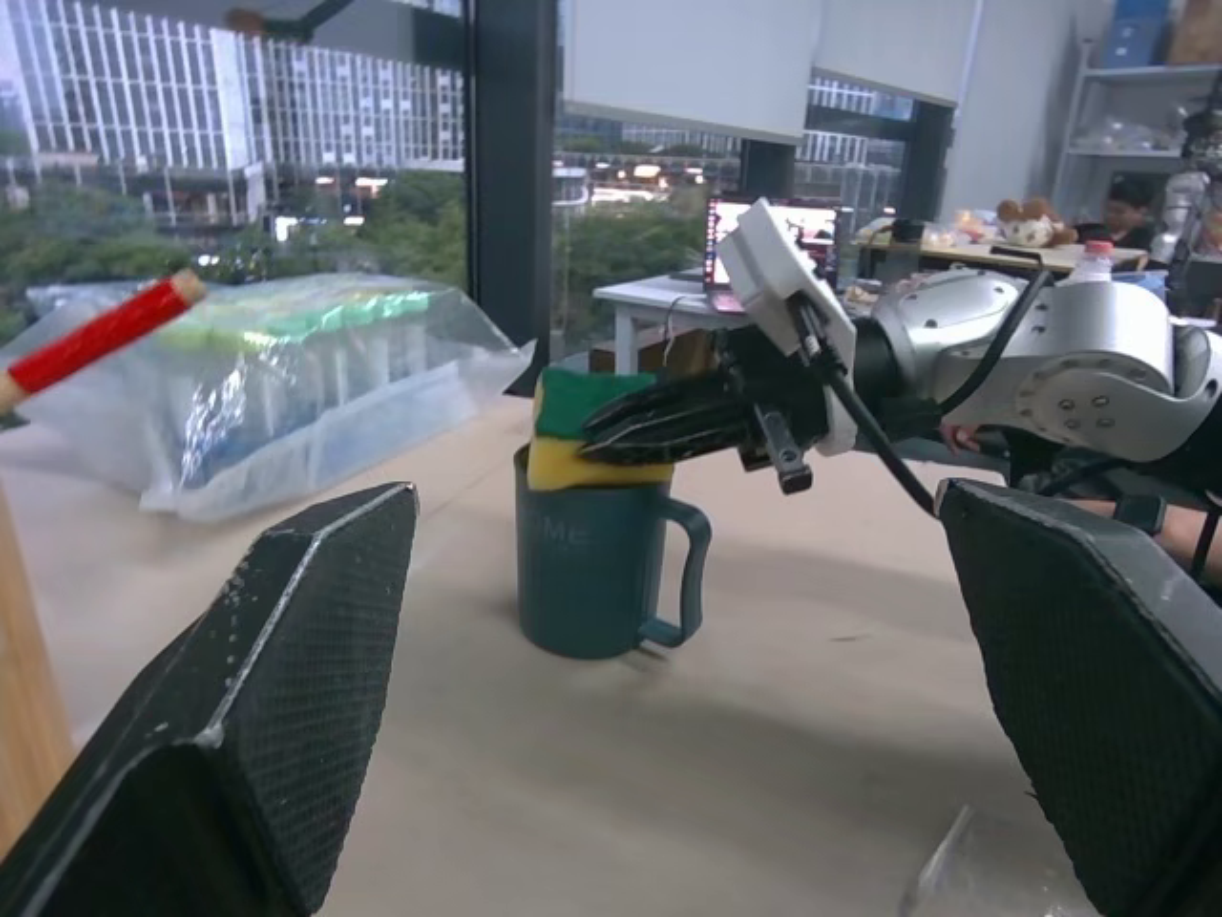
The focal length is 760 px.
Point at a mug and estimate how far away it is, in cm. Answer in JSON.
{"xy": [592, 543], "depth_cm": 34.1}
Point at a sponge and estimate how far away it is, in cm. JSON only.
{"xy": [569, 396], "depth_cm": 33.6}
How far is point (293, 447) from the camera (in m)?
0.485
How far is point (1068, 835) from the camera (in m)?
0.071
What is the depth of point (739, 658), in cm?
37.2
